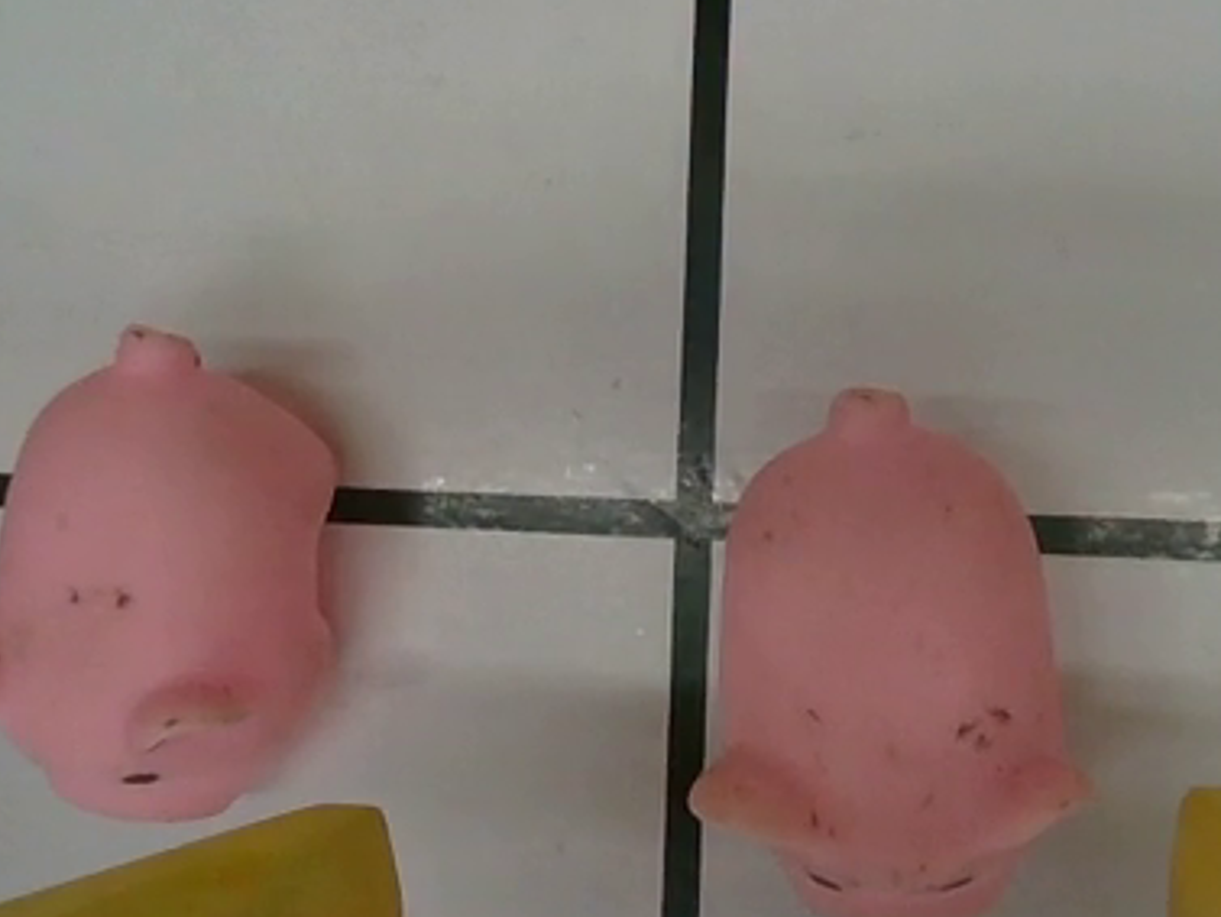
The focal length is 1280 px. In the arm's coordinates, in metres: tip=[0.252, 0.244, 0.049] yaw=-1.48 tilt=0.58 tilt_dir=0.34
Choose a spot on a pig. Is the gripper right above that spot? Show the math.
Pig: pixel (882, 659)
Where the gripper would land: (808, 816)
Gap right in the image: about 0.007 m
Gap up in the image: about 0.013 m
Image right, in the arm's axes = (cos(yaw), sin(yaw)) = (cos(-1.48), sin(-1.48)) = (0.091, -0.996)
Image up, in the arm's axes = (-sin(yaw), cos(yaw)) = (0.996, 0.091)
Move = gap right * image right + gap up * image up = 0.007 * (0.091, -0.996) + 0.013 * (0.996, 0.091) = (0.014, -0.006) m
Goal = tip + move = (0.252, 0.244) + (0.014, -0.006) = (0.266, 0.238) m
Distance to move = sqrt(0.014^2 + (-0.006)^2) = 0.015 m
Lined up (within 0.02 m)? 0.015 < 0.02, so yes
